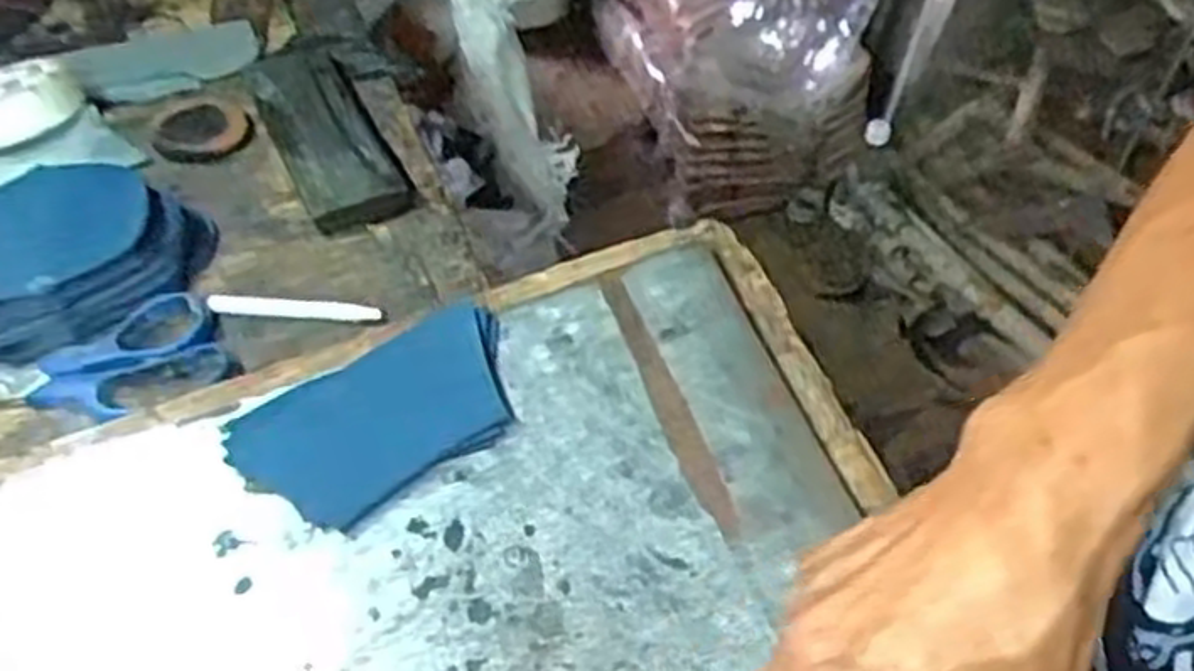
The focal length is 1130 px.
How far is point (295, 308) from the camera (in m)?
0.552
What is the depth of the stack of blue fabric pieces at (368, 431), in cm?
47.2
